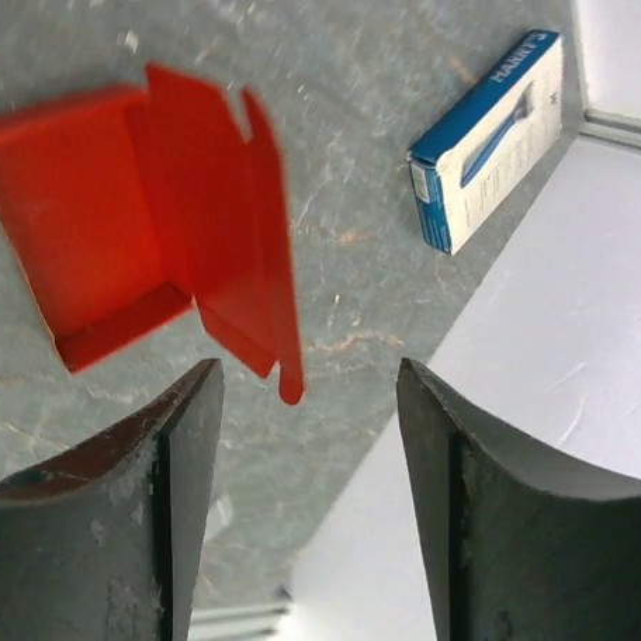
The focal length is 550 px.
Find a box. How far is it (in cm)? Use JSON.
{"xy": [474, 156], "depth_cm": 46.9}
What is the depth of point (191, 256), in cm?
30.3
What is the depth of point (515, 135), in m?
0.505
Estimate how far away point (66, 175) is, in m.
0.273
